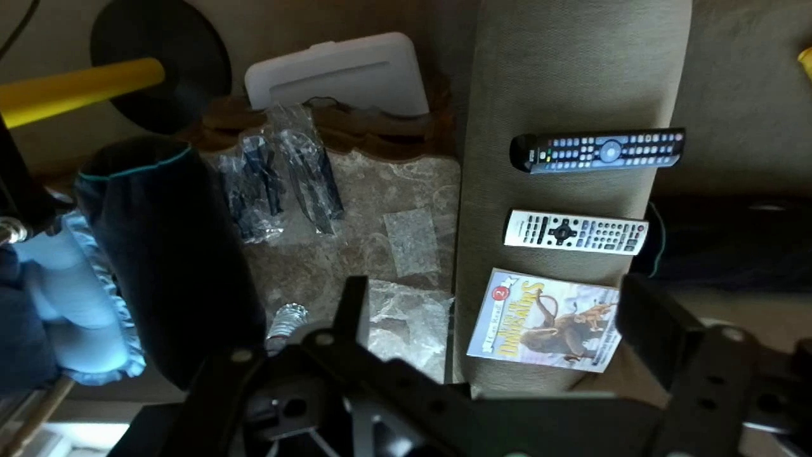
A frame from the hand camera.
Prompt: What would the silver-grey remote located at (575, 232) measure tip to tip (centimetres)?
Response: Approximately 19 centimetres.

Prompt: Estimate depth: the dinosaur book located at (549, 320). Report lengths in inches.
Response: Approximately 27 inches.

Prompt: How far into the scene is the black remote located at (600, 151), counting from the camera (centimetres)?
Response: Approximately 56 centimetres.

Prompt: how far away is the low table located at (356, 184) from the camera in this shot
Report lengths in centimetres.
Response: Approximately 76 centimetres.

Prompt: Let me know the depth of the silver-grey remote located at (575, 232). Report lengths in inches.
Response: Approximately 24 inches.

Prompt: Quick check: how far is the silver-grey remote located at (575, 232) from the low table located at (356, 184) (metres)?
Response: Approximately 0.35 metres.

